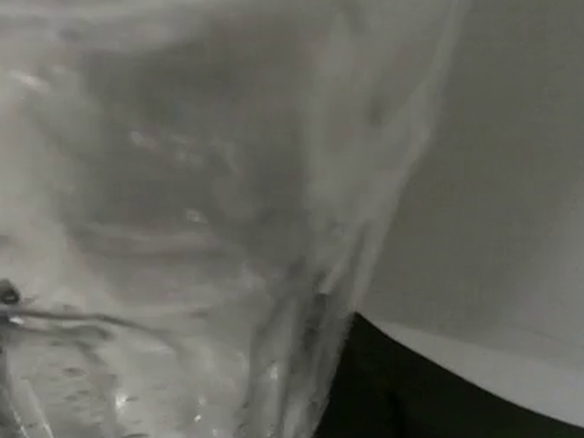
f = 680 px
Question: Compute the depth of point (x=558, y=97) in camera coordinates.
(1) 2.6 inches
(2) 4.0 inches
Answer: (2) 4.0 inches

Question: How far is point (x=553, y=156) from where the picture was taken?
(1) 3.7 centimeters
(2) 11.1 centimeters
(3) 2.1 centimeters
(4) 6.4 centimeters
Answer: (2) 11.1 centimeters

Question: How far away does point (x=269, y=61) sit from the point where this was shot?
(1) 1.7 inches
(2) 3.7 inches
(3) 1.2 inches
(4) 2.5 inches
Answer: (2) 3.7 inches

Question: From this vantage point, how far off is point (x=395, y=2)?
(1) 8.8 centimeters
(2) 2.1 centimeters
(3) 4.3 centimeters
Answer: (1) 8.8 centimeters

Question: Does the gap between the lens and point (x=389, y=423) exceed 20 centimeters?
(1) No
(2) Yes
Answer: (1) No

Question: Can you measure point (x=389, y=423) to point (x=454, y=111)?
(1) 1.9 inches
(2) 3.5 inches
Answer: (1) 1.9 inches

